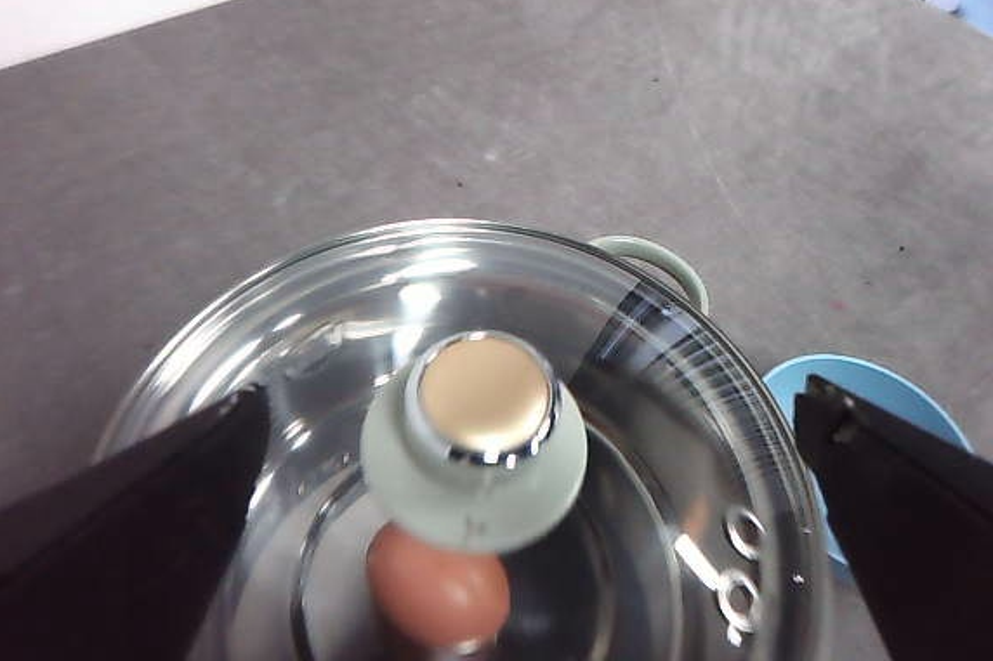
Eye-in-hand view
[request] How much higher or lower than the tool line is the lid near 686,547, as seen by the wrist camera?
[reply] Down by 6.2 inches.
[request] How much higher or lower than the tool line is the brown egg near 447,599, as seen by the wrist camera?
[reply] Down by 6.2 inches.
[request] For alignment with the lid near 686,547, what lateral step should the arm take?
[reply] Right by 2.4 inches.
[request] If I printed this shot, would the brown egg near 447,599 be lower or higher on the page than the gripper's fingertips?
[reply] Lower.
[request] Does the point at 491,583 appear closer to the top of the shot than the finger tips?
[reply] No.
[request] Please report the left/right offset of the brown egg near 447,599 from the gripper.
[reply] Left by 1.3 inches.
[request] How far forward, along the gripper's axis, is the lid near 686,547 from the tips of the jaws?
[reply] Roughly 5.7 inches.
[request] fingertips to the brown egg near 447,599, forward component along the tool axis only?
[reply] Roughly 4.6 inches.
